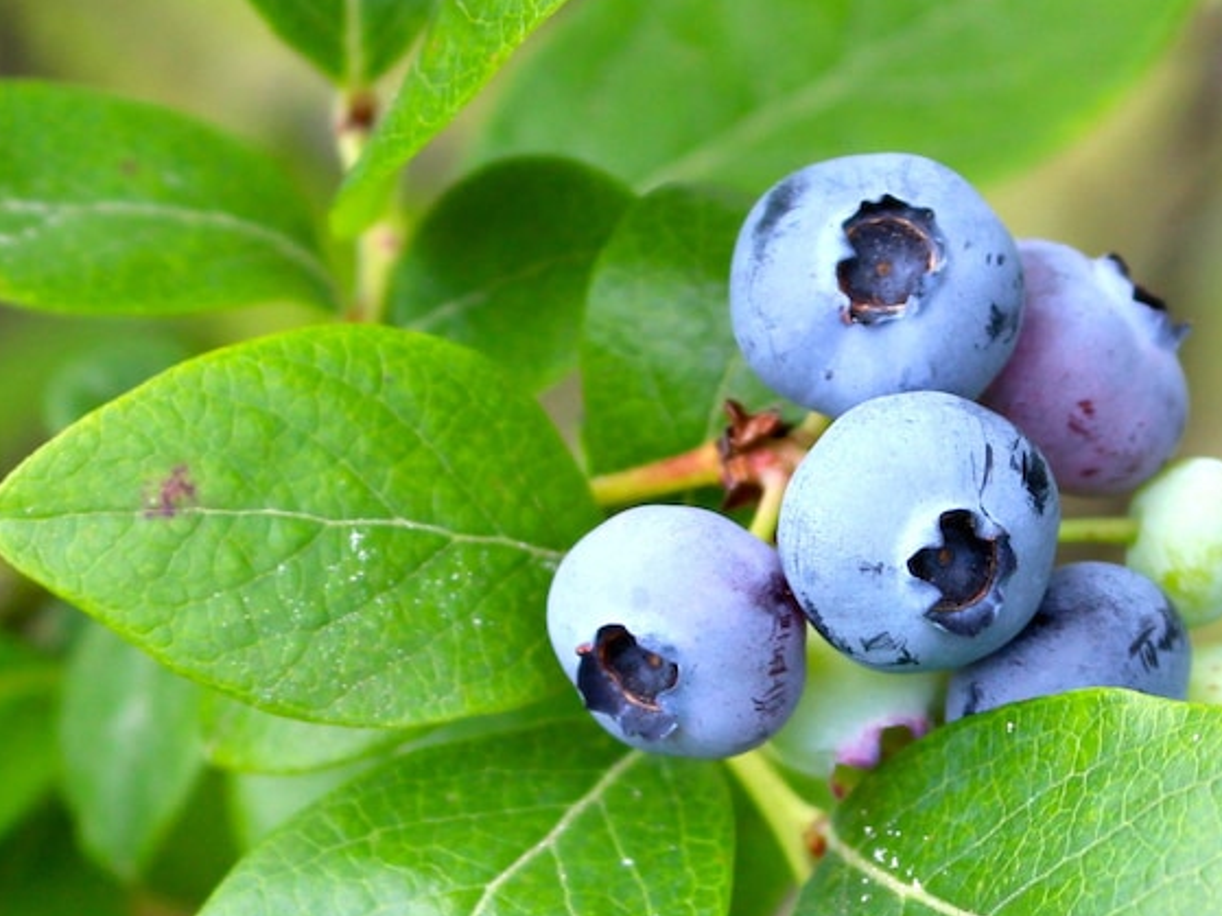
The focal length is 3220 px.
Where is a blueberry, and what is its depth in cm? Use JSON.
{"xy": [875, 280], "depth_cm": 15.2}
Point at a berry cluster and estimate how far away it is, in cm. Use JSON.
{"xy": [919, 495], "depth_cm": 14.5}
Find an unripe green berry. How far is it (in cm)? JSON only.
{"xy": [853, 711], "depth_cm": 16.4}
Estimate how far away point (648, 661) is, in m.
0.15
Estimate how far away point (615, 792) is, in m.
0.16
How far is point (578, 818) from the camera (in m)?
0.16
